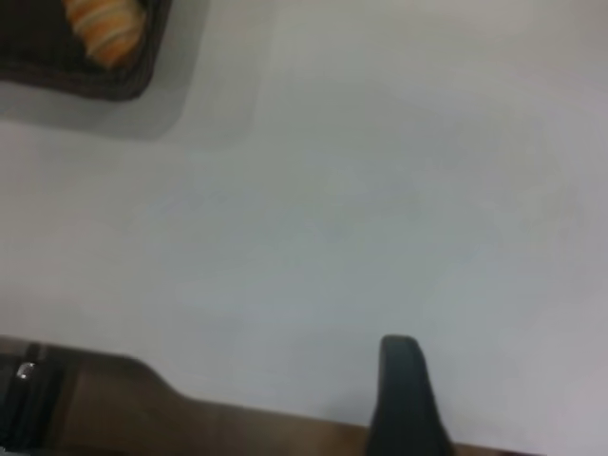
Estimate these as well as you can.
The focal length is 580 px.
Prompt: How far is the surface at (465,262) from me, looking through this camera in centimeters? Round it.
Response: 50

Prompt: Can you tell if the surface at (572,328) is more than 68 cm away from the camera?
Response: No

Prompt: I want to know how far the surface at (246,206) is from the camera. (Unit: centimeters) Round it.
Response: 51

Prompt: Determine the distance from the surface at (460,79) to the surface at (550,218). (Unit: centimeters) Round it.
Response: 15

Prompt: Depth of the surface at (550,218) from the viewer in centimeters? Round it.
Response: 51

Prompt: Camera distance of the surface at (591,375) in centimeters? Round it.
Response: 47

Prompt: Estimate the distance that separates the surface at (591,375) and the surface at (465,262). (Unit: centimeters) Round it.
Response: 13

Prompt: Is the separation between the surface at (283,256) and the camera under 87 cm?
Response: Yes

